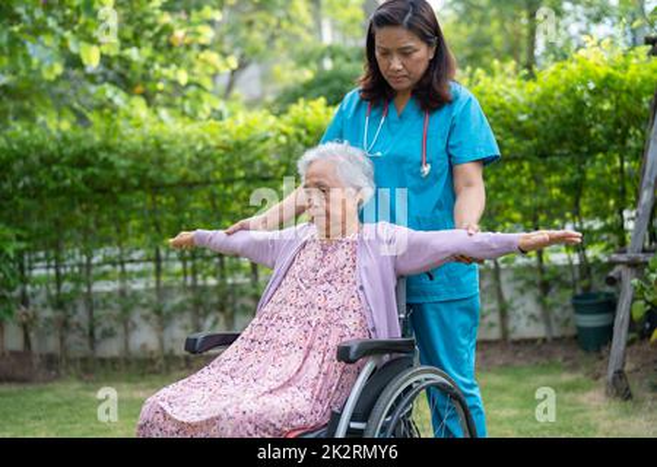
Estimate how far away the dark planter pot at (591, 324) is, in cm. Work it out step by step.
Edges: (593, 291), (593, 351)
True size ≈ 33.4 cm
Size in pixels = 351 - 291 = 60 px
Focal length ≈ 1010 px
Distance from the camera = focal length × true size / size in pixels = 1010 × 33.4 / 60 = 562.2 cm
